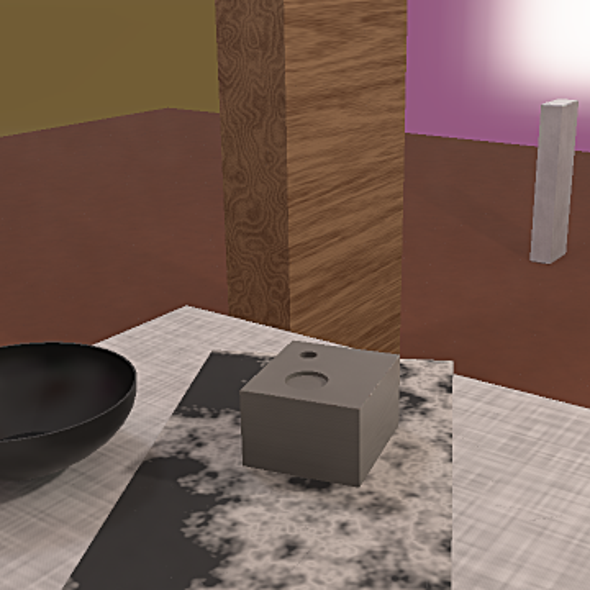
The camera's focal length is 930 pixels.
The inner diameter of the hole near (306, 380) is 3.1 centimeters.
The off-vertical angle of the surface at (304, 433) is 0°.
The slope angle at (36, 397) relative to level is 39°.
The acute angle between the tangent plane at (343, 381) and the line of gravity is 90°.
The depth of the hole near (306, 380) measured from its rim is 0.3 centimeters.
